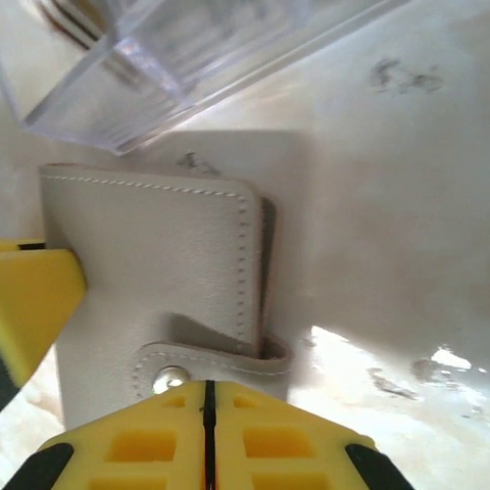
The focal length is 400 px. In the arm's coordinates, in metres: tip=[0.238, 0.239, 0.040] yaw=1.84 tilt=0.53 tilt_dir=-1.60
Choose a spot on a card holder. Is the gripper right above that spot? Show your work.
Card holder: at (174, 250)
Going straight down, the gripper lands at: (234, 373)
Offset right in the image ≈ -0.020 m
Offset up in the image ≈ 0.030 m
Image right, in the arm's axes = (cos(yaw), sin(yaw)) = (cos(1.84), sin(1.84)) = (-0.266, 0.964)
Image up, in the arm's axes = (-sin(yaw), cos(yaw)) = (-0.964, -0.266)
Move = offset right × image right + offset up × image up = -0.020 × (-0.266, 0.964) + 0.030 × (-0.964, -0.266) = (-0.024, -0.027) m
New position = tip + move = (0.238, 0.239) + (-0.024, -0.027) = (0.214, 0.212) m
Distance to move = √((-0.024)² + (-0.027)²) = 0.036 m
Lined up (within 0.02 m)? 0.036 ≥ 0.02, so no
